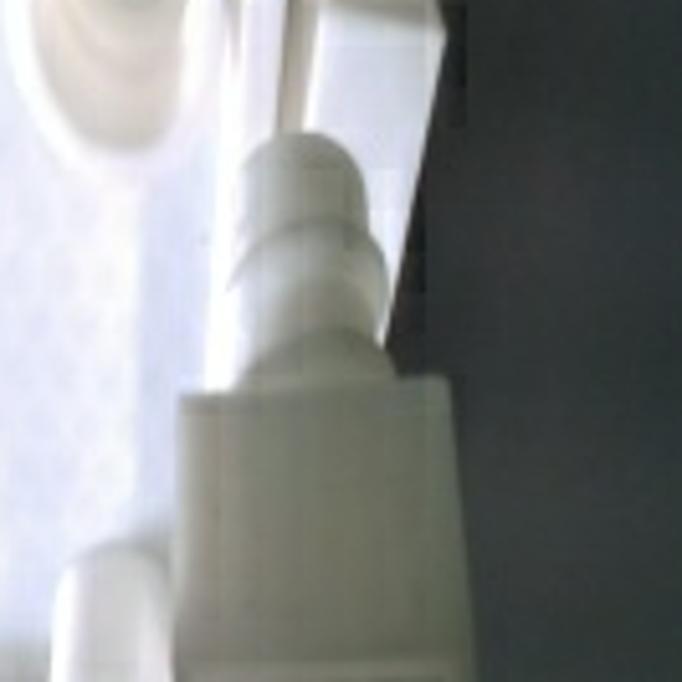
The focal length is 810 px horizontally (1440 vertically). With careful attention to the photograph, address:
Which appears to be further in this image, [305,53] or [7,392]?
[7,392]

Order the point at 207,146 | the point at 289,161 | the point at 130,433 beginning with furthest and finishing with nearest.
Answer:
the point at 130,433
the point at 207,146
the point at 289,161

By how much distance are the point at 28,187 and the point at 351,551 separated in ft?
0.366

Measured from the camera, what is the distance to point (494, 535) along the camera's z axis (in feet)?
0.756

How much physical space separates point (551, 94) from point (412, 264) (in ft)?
0.117

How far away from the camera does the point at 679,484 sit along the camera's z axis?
0.234 meters

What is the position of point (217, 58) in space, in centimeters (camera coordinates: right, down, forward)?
(-2.0, -2.6, 13.3)

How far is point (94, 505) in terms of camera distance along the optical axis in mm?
197

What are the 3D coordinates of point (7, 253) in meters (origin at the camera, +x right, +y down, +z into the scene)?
(-0.071, -0.010, 0.167)

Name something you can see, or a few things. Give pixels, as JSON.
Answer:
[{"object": "leg", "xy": [315, 510]}]

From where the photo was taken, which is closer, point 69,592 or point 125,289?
point 125,289

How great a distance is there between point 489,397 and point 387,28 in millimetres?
90

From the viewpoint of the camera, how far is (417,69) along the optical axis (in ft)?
0.446

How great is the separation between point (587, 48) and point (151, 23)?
0.296 ft

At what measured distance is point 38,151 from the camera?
0.160 m

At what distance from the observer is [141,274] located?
6.87 inches

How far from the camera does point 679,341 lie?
21.3cm

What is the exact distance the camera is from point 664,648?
0.860ft
